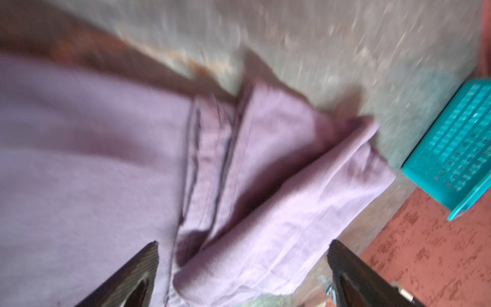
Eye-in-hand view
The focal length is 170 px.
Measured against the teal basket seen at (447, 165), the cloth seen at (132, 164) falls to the left in the image.
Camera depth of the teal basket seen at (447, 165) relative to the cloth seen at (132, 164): farther.
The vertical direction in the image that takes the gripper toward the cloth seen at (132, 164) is up.
